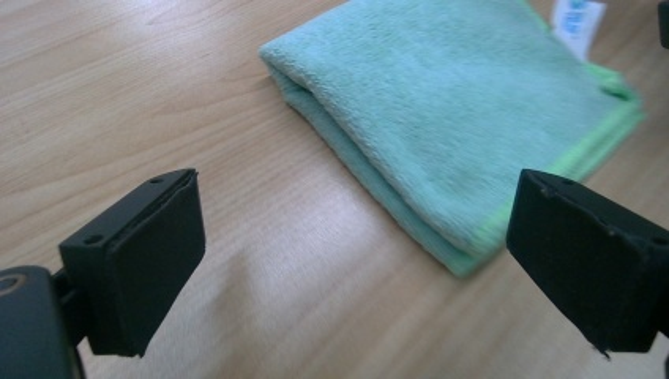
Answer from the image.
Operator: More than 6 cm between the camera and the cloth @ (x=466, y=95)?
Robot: Yes.
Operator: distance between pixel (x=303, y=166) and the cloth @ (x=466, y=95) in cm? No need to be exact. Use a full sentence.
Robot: The distance of pixel (x=303, y=166) from the cloth @ (x=466, y=95) is about 8 cm.
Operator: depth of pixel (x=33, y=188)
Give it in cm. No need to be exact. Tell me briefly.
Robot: Pixel (x=33, y=188) appears at a camera distance of 13 cm.
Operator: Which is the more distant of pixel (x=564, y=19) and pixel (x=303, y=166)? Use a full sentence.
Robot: Out of pixel (x=564, y=19) and pixel (x=303, y=166), the one further from the camera is pixel (x=564, y=19).
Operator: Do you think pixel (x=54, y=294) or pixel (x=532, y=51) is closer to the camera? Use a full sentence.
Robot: For pixel (x=54, y=294) versus pixel (x=532, y=51), closer to the camera is pixel (x=54, y=294).
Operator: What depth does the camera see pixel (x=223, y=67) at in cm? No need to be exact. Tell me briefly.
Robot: The image puts pixel (x=223, y=67) at a depth of 16 cm.
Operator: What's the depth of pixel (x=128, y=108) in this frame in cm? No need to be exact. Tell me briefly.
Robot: The depth at pixel (x=128, y=108) is 15 cm.
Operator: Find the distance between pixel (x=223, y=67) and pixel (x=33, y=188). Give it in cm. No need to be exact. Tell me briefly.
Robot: The 3D distance between pixel (x=223, y=67) and pixel (x=33, y=188) comes to 9 cm.
